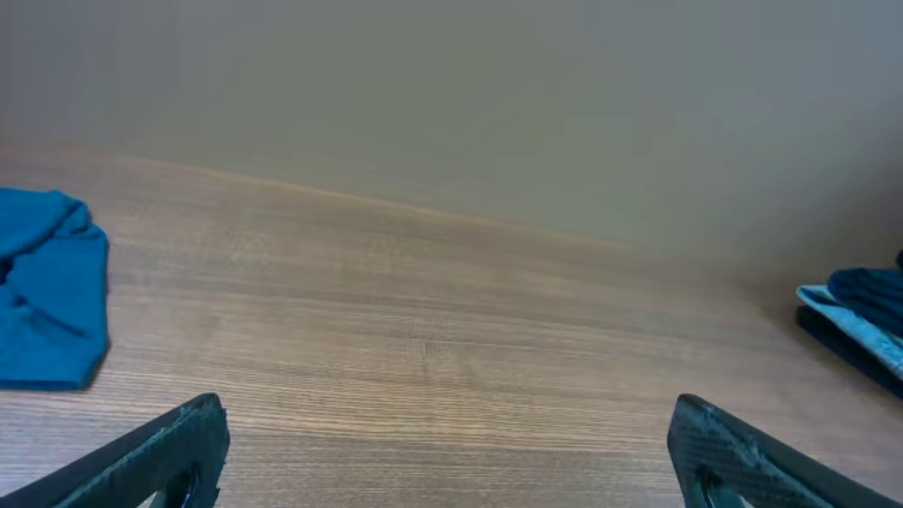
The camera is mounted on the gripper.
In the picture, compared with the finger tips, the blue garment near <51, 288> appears higher.
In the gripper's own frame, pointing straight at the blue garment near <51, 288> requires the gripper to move down.
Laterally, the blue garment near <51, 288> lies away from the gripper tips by 28.1 cm left.
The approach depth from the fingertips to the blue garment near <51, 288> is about 20.4 cm.
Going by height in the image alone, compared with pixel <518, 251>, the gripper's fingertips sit lower.
